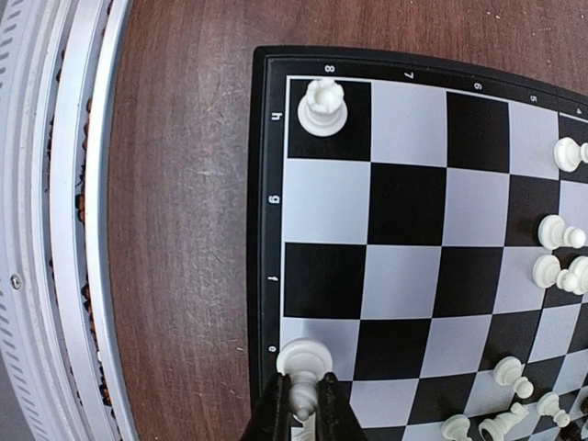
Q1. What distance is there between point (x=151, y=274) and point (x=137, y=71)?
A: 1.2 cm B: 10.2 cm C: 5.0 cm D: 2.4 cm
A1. B

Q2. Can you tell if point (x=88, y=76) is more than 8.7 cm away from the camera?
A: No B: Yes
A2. B

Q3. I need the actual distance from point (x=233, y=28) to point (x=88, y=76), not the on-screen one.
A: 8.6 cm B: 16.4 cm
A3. A

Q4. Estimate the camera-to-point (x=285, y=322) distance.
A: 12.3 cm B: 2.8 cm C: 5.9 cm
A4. A

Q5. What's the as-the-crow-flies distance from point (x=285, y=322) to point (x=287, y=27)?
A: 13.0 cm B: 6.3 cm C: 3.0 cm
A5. A

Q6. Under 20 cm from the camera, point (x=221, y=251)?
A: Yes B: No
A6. A

